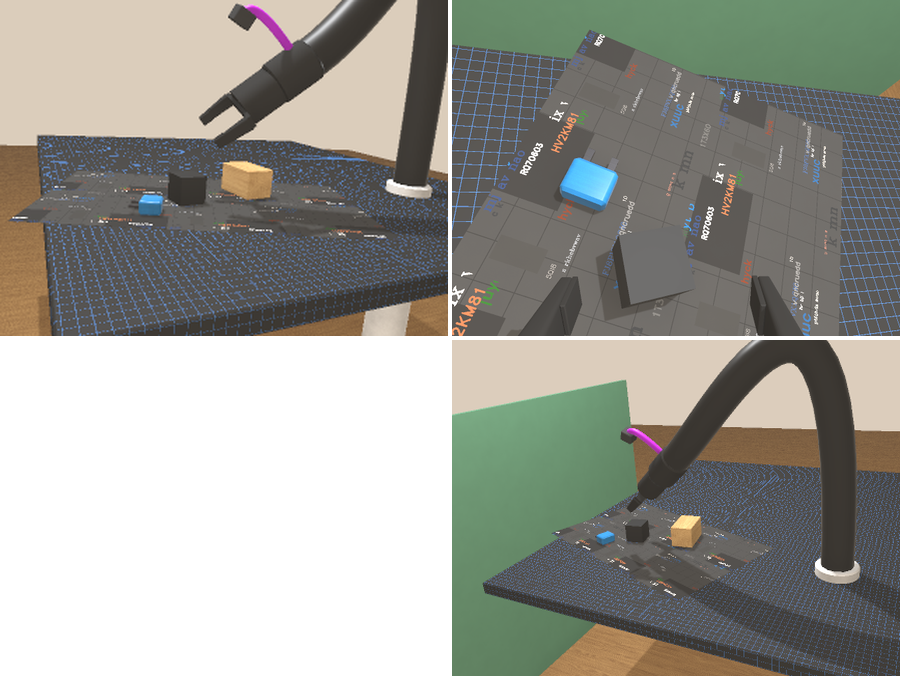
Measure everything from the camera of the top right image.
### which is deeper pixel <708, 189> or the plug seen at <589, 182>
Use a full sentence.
Between pixel <708, 189> and the plug seen at <589, 182>, the one lying at greater depth is pixel <708, 189>.

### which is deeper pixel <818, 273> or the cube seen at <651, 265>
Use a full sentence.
Between pixel <818, 273> and the cube seen at <651, 265>, the one lying at greater depth is pixel <818, 273>.

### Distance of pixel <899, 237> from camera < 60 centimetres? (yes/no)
Yes

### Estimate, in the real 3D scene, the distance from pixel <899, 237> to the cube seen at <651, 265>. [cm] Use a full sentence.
The real-world distance between pixel <899, 237> and the cube seen at <651, 265> is approximately 28.6 centimetres.

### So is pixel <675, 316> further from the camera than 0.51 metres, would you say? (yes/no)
No

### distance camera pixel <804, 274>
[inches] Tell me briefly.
Looking through the camera, pixel <804, 274> is about 12.2 inches away.

